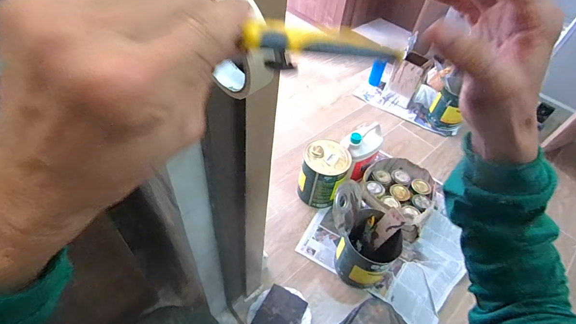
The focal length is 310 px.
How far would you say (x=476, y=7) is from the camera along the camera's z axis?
24.8cm

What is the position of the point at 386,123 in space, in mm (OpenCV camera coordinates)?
(510, -202, 1588)

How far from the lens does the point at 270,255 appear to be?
102.1 centimetres

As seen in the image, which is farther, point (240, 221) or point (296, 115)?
point (296, 115)

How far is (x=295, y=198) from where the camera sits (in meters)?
1.176

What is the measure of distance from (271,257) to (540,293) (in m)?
0.789

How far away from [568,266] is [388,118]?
0.913 m

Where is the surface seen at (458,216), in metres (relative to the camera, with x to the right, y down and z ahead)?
(0.183, 0.059, 0.333)

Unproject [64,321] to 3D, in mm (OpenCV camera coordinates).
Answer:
(-570, 406, 783)

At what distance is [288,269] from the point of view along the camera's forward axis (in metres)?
1.003

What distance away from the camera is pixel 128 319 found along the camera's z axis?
2.927ft

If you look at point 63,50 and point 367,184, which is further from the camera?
point 367,184

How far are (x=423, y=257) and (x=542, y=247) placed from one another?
83.8 cm

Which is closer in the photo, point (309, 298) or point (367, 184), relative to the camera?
point (309, 298)

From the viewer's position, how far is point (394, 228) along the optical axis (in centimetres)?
90.2

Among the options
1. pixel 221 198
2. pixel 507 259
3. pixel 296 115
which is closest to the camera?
pixel 507 259

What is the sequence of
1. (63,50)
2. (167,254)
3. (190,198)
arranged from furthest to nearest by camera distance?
(167,254)
(190,198)
(63,50)

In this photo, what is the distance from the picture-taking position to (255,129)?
414mm

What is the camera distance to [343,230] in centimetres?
83.6

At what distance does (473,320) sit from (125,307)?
2.958 feet

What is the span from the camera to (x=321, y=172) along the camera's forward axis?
1000 millimetres

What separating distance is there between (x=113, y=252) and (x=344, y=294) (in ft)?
2.320

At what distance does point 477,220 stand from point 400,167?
3.142 ft
